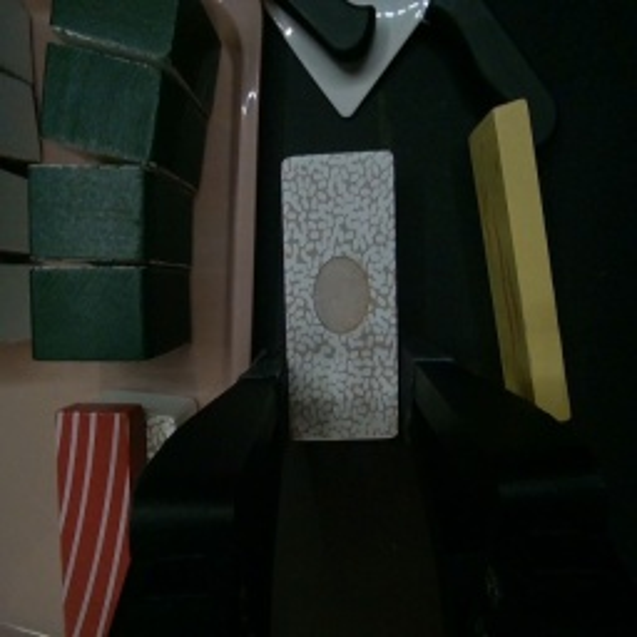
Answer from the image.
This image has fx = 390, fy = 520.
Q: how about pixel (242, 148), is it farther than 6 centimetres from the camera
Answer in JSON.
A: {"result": true}
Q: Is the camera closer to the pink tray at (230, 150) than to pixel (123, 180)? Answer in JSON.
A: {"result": false}
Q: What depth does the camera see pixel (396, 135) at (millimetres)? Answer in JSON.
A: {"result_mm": 134}
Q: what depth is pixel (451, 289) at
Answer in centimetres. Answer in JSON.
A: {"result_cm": 13.5}
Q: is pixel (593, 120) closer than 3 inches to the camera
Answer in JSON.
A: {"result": false}
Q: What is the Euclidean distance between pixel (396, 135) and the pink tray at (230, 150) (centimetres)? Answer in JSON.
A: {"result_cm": 5.8}
